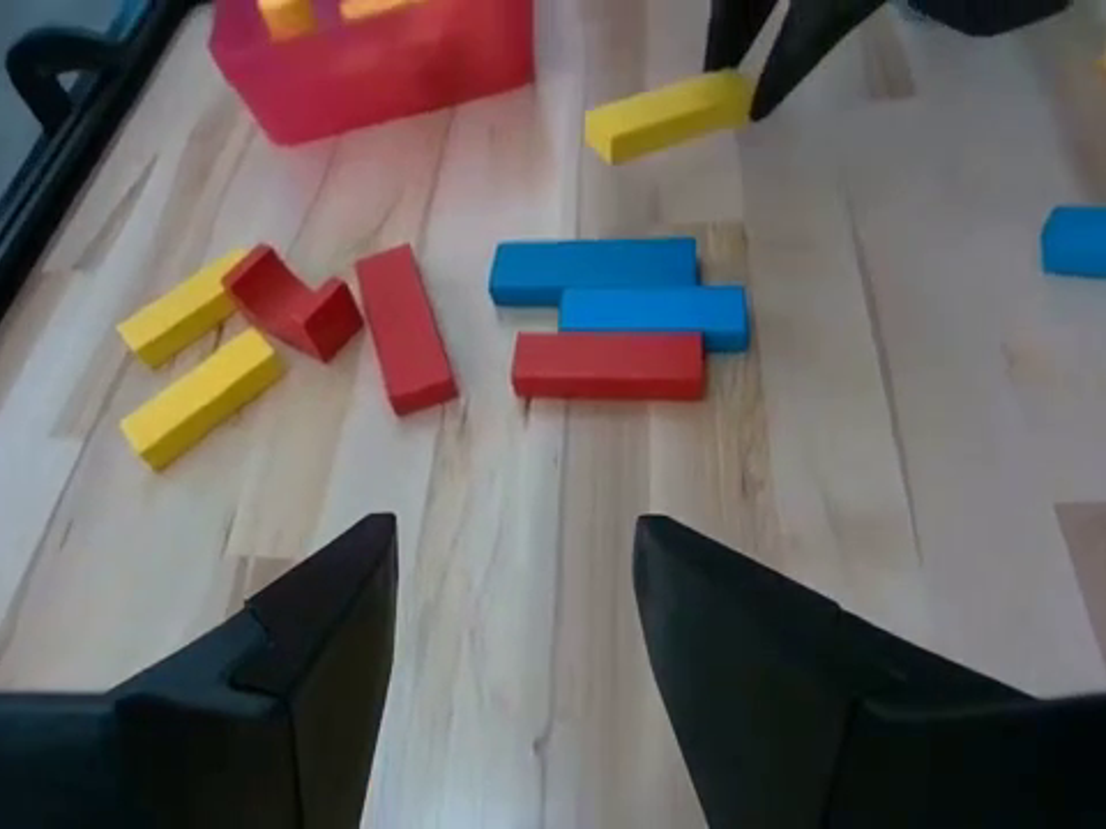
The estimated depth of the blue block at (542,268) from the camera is 34 centimetres.
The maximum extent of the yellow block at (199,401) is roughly 8 centimetres.
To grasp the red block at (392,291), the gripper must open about 3 centimetres.
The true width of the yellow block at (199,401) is 3 centimetres.
